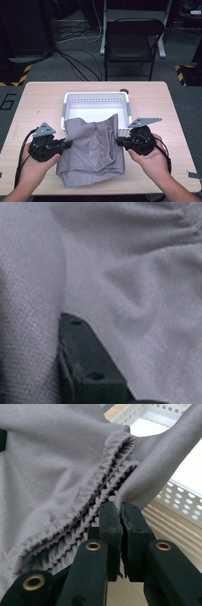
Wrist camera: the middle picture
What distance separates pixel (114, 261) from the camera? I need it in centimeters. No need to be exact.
19 cm

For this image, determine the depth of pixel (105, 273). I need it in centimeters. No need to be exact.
19 cm

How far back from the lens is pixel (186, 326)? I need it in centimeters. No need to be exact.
19 cm

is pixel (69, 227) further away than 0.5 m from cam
no

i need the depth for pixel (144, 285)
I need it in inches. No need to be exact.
7 in

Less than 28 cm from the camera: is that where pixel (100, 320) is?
yes

